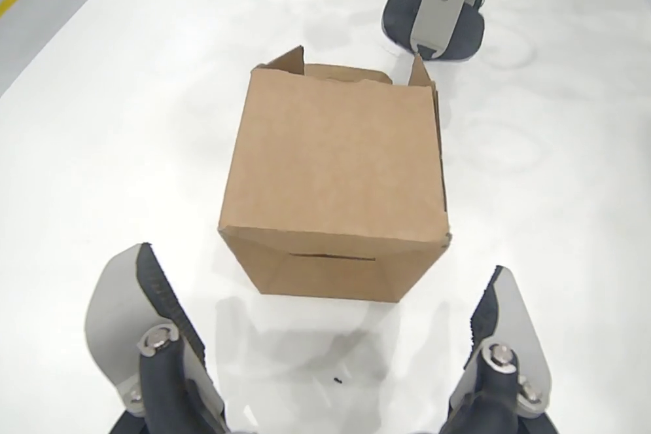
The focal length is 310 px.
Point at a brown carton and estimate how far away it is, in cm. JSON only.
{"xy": [335, 205], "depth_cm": 11.3}
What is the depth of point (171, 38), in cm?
26.1
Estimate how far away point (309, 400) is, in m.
0.159
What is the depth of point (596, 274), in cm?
19.7
